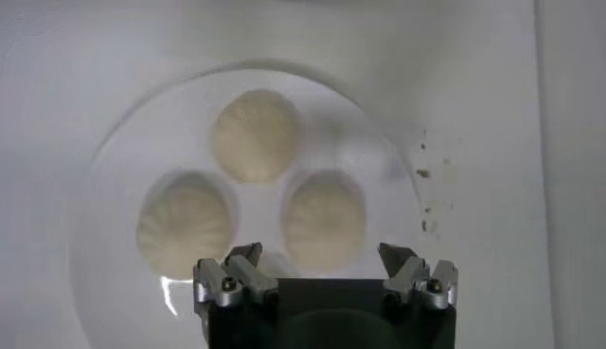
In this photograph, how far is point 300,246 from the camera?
0.294 m

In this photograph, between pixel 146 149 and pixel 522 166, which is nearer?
pixel 146 149

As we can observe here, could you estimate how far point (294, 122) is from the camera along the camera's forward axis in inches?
11.56

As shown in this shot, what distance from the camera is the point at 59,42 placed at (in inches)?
11.09

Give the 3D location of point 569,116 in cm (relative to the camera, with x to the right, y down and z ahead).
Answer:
(27.8, -6.3, 32.4)

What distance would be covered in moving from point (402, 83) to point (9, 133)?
0.369m

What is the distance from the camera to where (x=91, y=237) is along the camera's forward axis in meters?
0.268

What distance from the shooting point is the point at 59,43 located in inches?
11.09

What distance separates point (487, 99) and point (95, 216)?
1.324 feet

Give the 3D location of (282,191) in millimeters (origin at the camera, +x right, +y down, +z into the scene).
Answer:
(-23, 14, 296)

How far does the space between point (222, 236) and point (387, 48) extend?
251 millimetres

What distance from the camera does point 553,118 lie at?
0.340 meters

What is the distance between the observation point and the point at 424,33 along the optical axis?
329 millimetres

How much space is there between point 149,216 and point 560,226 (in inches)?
16.42

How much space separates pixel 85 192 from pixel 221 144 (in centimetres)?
12.3

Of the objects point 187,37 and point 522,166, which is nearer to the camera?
point 187,37

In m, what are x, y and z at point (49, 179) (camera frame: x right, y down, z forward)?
(-0.227, 0.003, 0.272)

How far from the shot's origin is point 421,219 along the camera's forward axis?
312 mm

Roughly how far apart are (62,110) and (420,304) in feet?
1.073

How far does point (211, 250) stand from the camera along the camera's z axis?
283mm

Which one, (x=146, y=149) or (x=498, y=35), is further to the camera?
(x=498, y=35)
